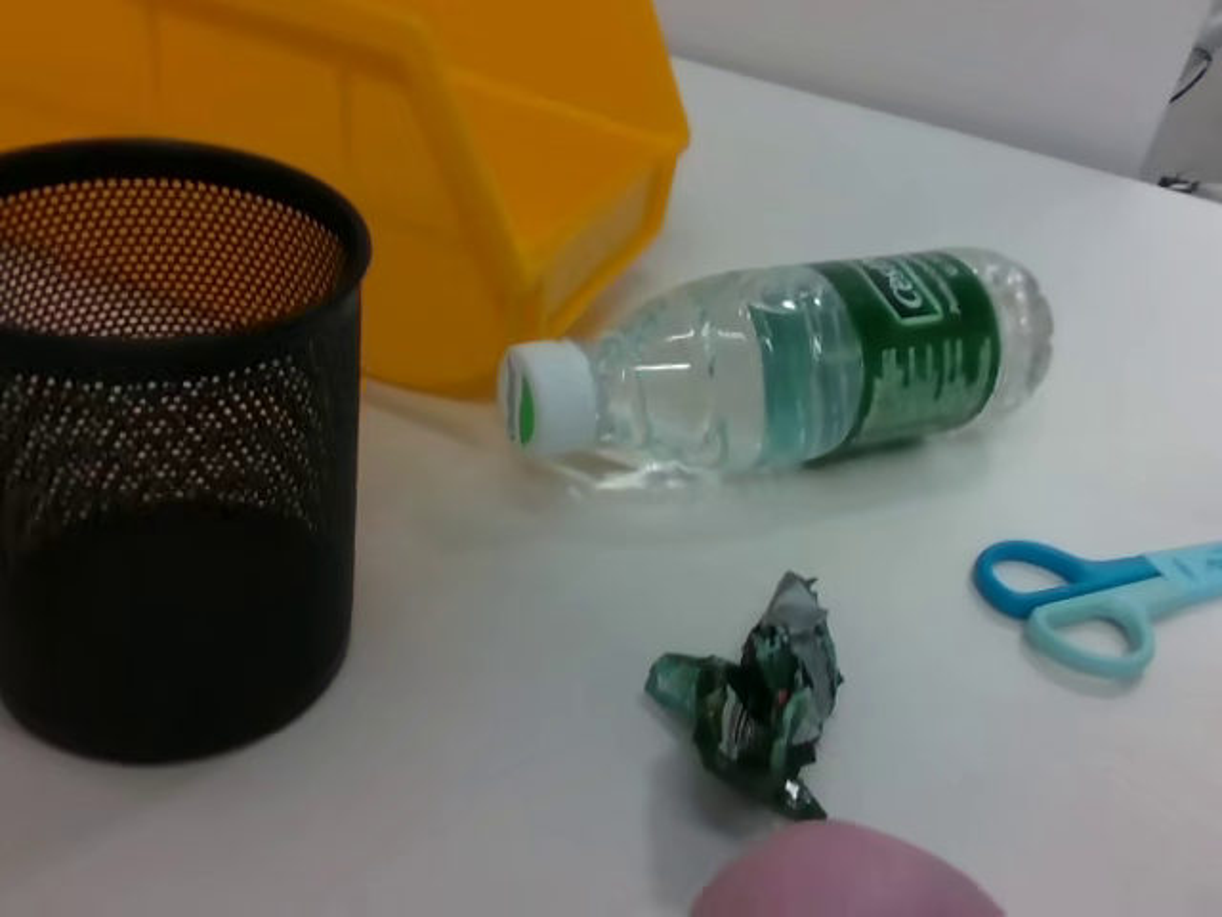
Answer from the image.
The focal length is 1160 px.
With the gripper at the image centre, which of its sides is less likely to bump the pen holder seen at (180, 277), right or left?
right

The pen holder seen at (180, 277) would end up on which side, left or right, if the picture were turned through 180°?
right

